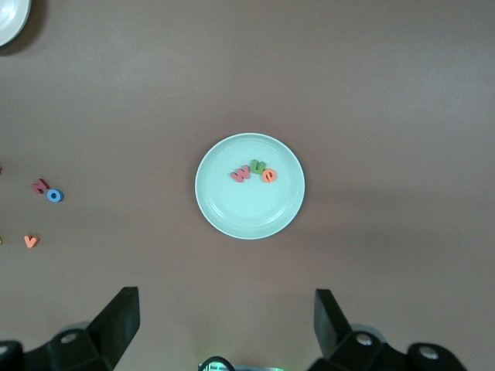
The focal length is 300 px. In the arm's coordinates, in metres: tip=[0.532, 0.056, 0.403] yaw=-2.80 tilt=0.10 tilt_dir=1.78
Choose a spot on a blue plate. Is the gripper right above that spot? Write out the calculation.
Blue plate: at (250, 209)
Going straight down, the gripper lands at: (244, 172)
Offset right in the image ~ 0.010 m
Offset up in the image ~ -0.071 m
Image right, in the arm's axes = (cos(yaw), sin(yaw)) = (cos(-2.80), sin(-2.80)) = (-0.942, -0.335)
Image up, in the arm's axes = (-sin(yaw), cos(yaw)) = (0.335, -0.942)
Move = offset right * image right + offset up * image up = 0.010 * (-0.942, -0.335) + (-0.071) * (0.335, -0.942) = (-0.033, 0.064) m
Goal = tip + move = (0.532, 0.056) + (-0.033, 0.064) = (0.499, 0.120) m
Distance to move = sqrt((-0.033)**2 + 0.064**2) = 0.072 m
Lined up (within 0.02 m)? 0.072 >= 0.02, so no
